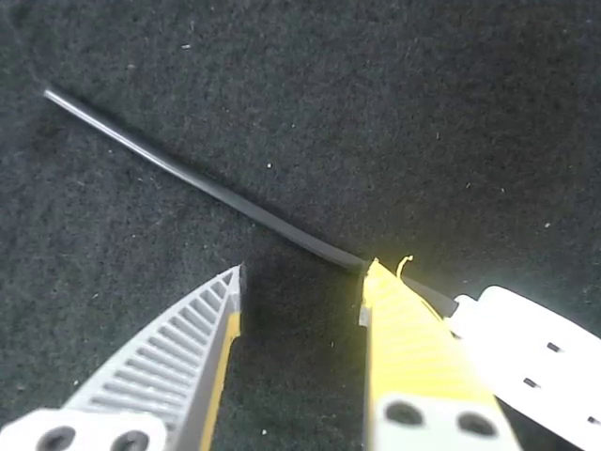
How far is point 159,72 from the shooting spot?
4.76 inches

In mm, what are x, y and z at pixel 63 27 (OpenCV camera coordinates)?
(-63, -53, 119)

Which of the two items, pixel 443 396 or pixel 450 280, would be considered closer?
pixel 443 396

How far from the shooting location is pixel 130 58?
0.393 ft

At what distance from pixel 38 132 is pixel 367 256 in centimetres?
10.1

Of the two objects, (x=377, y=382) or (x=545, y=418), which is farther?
(x=545, y=418)

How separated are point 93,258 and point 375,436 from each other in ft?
0.303

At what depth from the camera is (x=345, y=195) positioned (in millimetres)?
128

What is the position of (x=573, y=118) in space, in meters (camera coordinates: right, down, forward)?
(0.087, -0.031, 0.132)

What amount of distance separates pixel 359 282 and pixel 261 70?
69mm

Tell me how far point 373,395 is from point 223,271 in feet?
0.206

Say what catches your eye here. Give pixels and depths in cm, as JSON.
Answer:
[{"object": "white outlet block", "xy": [535, 361], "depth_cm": 11.8}]

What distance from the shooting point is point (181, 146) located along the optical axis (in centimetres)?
12.3

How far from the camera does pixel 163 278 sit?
12.6 cm

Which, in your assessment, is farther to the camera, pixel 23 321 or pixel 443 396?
pixel 23 321

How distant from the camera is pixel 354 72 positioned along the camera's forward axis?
4.93 inches

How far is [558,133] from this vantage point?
13.2 centimetres

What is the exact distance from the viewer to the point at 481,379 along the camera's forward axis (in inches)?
3.18
